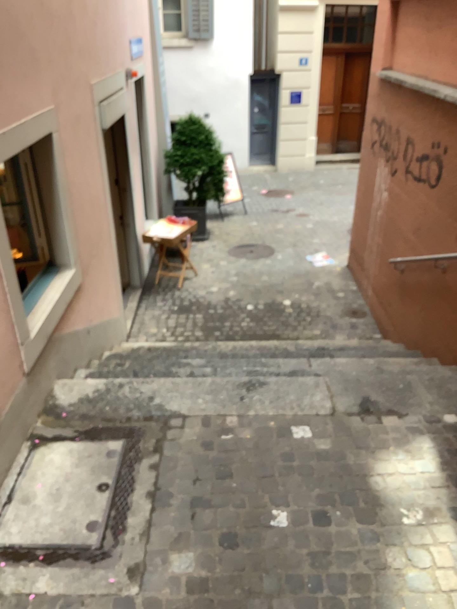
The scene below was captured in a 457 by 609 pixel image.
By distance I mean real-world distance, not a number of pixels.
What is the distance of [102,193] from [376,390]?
2760 millimetres

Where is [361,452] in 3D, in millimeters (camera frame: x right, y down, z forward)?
(708, 813, 2707)

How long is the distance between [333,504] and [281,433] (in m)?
0.55

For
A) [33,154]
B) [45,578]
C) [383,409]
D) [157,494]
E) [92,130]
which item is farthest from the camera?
[92,130]

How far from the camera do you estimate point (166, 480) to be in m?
2.54

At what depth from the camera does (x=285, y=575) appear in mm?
2064

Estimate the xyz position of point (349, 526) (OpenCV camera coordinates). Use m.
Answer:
(0.54, 1.01, 2.28)

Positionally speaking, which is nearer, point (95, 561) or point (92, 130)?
point (95, 561)

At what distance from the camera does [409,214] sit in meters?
4.45

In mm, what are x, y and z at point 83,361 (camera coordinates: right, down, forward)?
(-1115, 493, 3969)

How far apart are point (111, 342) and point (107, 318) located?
0.24 m

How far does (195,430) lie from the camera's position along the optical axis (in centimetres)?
289

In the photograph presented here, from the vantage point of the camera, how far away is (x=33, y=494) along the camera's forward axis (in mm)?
2459

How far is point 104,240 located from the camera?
14.7 feet

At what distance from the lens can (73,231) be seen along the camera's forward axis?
13.4 feet

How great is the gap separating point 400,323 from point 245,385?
2012 millimetres

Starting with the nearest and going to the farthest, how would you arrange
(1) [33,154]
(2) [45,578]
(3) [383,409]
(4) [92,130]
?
(2) [45,578] → (3) [383,409] → (1) [33,154] → (4) [92,130]

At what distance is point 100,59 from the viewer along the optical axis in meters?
4.55

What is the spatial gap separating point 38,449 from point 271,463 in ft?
4.06

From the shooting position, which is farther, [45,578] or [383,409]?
[383,409]

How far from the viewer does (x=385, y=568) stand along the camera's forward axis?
2.09m

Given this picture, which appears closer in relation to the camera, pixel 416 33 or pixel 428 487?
pixel 428 487

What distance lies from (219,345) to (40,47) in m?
2.77
